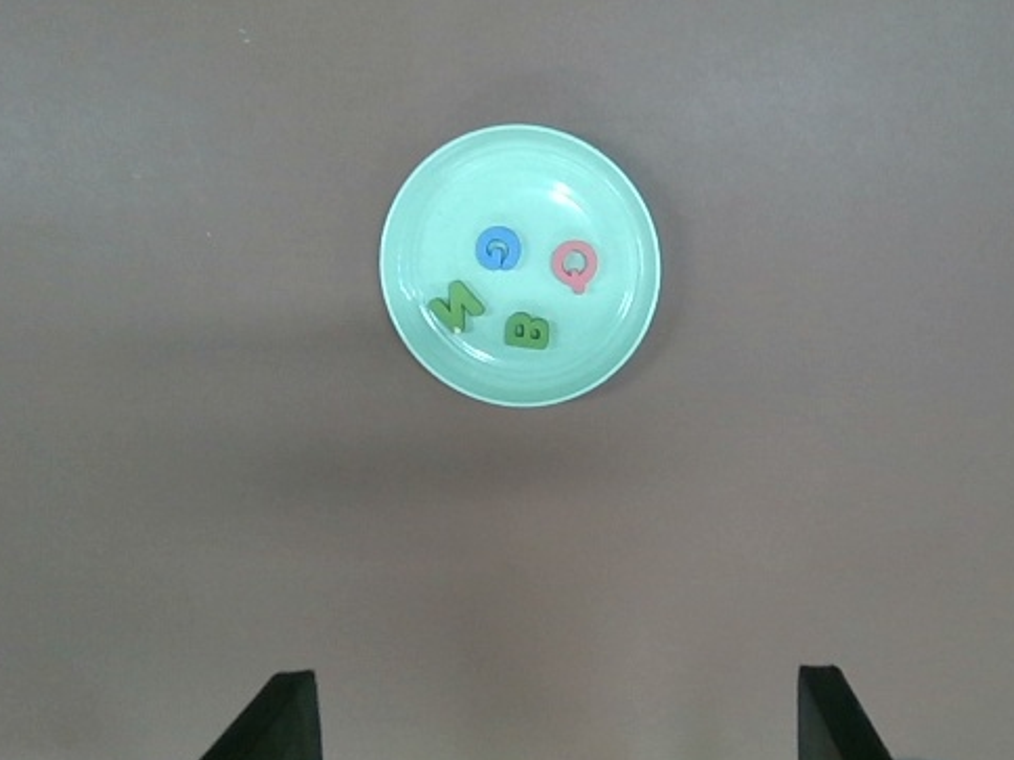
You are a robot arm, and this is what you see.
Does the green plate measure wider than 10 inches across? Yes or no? No.
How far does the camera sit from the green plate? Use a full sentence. From the viewpoint of this photo, the green plate is 23 inches away.
